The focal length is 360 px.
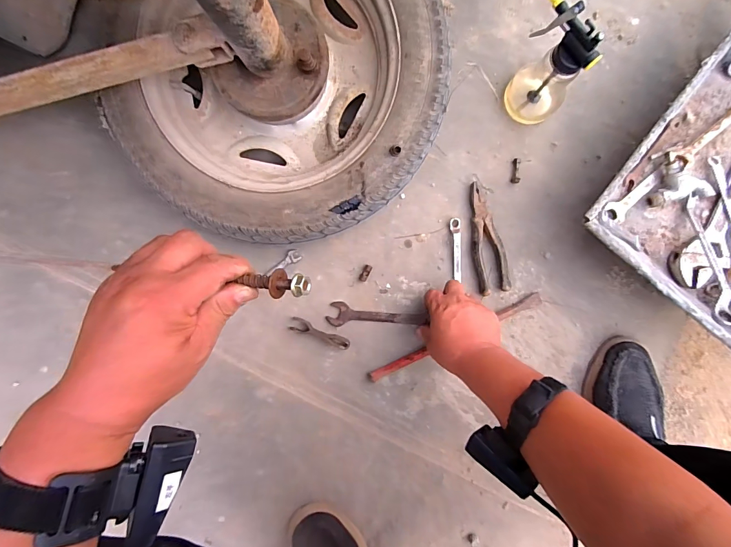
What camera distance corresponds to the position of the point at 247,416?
536 mm

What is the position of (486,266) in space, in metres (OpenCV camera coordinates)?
(0.183, -0.010, 0.551)

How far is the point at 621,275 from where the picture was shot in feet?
1.814

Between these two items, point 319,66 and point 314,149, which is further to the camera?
point 314,149

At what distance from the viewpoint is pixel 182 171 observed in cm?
45.9

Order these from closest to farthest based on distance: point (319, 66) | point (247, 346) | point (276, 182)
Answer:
point (319, 66)
point (276, 182)
point (247, 346)

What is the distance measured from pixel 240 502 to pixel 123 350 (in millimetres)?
446

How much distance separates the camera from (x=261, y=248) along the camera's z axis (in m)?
0.533

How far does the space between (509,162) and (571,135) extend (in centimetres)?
10.8

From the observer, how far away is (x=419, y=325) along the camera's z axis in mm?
537

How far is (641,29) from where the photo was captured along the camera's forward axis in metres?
0.573

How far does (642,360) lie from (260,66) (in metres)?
0.640

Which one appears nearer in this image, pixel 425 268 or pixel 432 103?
pixel 432 103

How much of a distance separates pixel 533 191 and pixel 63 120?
69.1 cm

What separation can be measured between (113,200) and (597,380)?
0.762 m

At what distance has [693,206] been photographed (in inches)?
22.42

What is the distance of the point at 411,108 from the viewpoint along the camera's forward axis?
0.448 metres

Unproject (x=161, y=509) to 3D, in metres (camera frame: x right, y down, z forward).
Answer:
(-0.138, 0.160, 0.247)

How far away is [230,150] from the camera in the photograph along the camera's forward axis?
503mm

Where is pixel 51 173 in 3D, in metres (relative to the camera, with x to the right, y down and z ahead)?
(-0.453, -0.145, 0.525)

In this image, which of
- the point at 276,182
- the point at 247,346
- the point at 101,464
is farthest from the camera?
the point at 247,346

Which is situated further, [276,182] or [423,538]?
[423,538]

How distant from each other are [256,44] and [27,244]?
1.494ft
